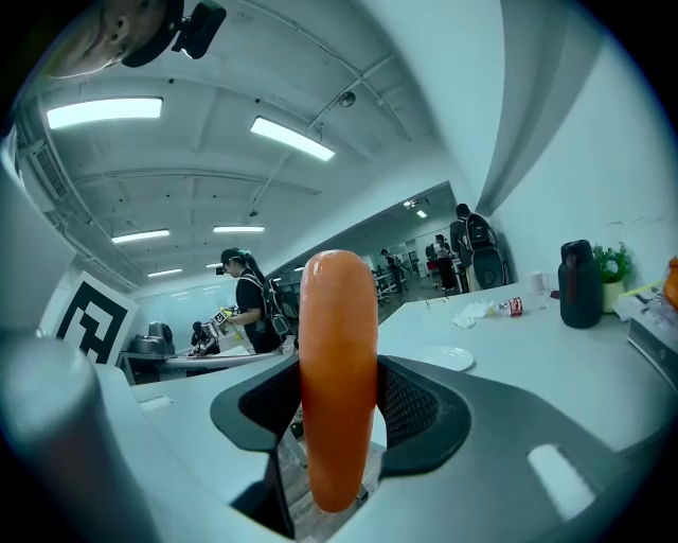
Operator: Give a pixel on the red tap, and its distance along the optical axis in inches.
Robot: no red tap in view
